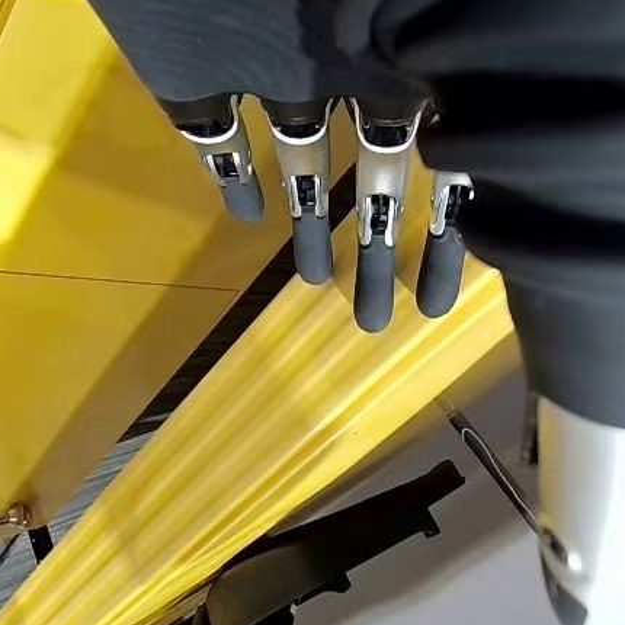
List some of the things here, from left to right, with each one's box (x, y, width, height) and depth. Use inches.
- black plastic part: [221, 176, 44, 46], 5.5 in
- black plastic part: [292, 211, 41, 74], 5.4 in
- black plastic part: [353, 234, 42, 99], 5.1 in
- black plastic part: [416, 225, 49, 93], 4.8 in

